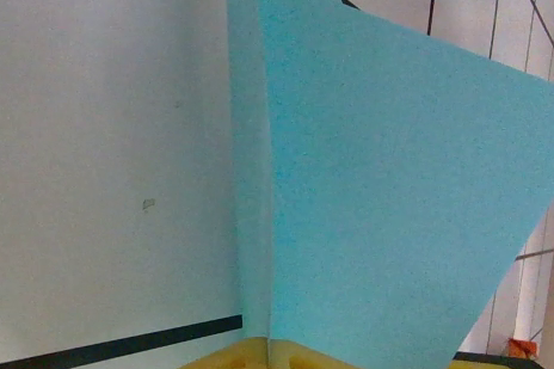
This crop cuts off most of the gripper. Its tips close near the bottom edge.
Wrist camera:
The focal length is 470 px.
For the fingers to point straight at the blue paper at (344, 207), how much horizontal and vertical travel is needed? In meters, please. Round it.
right 0.02 m, then up 0.01 m
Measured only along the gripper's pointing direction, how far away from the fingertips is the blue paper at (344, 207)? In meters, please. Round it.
0.04 m
